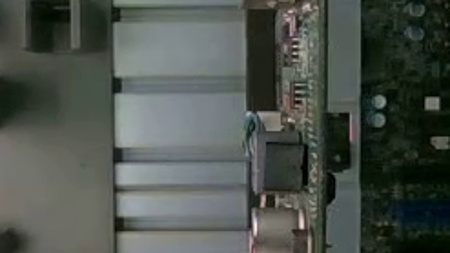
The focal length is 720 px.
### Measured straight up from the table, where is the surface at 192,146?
0.0 centimetres

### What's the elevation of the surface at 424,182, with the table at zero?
1.6 centimetres

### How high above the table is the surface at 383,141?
1.5 centimetres

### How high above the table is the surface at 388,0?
1.6 centimetres

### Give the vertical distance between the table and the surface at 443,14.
1.5 centimetres

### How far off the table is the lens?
40.4 centimetres

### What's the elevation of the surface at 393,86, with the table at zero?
1.5 centimetres

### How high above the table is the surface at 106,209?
0.0 centimetres

